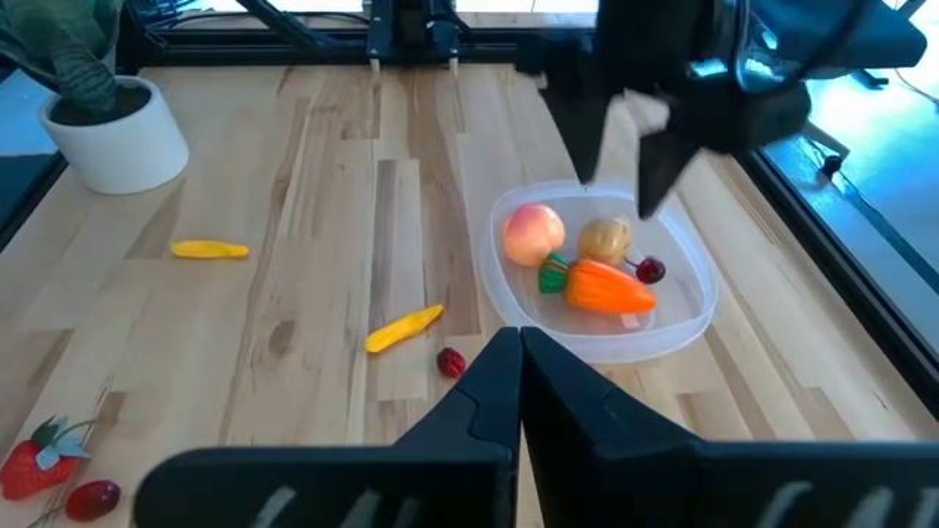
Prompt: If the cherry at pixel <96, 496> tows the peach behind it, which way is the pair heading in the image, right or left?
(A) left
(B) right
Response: (A) left

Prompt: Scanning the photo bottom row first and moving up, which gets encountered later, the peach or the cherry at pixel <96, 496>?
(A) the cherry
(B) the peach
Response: (B) the peach

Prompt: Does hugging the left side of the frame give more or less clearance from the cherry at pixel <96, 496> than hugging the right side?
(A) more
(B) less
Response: (B) less

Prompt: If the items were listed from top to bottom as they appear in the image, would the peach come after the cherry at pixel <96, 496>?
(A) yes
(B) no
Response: (B) no

